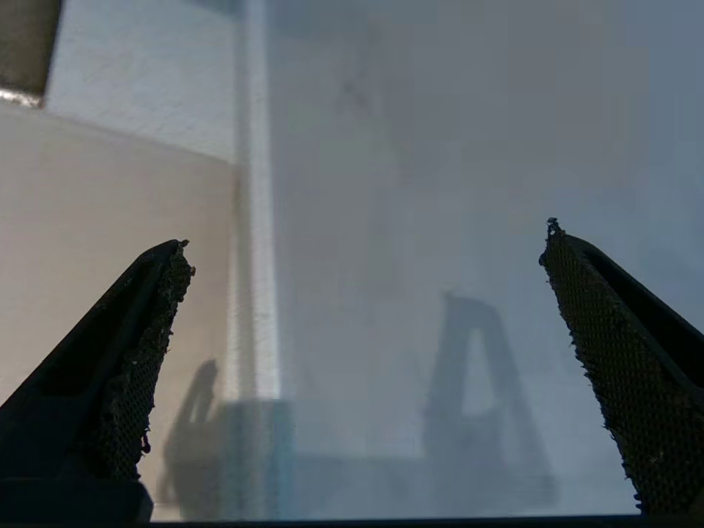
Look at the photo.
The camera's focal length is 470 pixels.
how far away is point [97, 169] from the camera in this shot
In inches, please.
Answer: 12.9 in
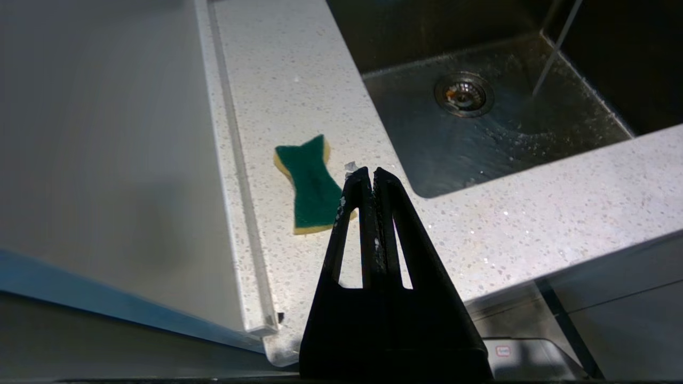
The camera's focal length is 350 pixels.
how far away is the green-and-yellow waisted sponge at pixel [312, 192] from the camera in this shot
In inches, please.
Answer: 14.6 in
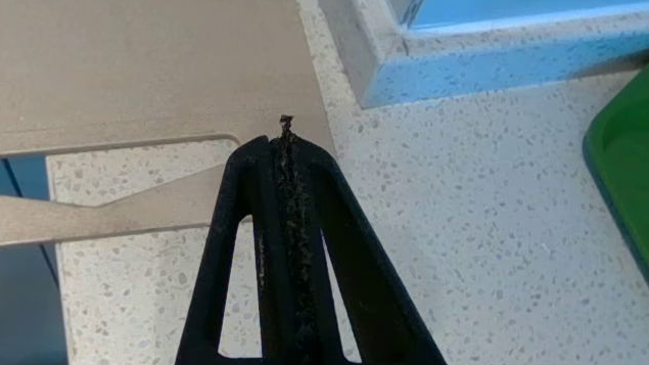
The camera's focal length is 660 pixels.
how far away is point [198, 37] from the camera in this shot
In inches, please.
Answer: 13.3 in
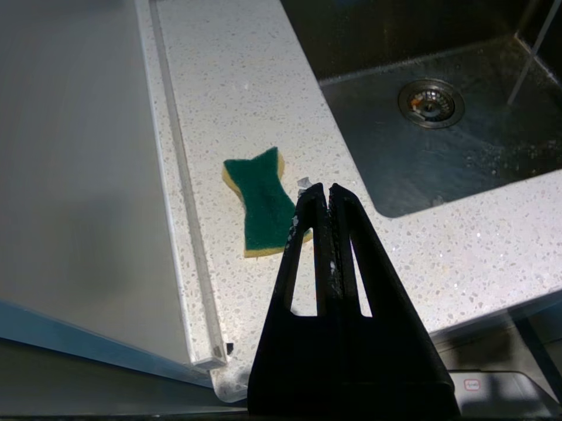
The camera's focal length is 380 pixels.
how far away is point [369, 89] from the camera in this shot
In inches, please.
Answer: 28.5 in
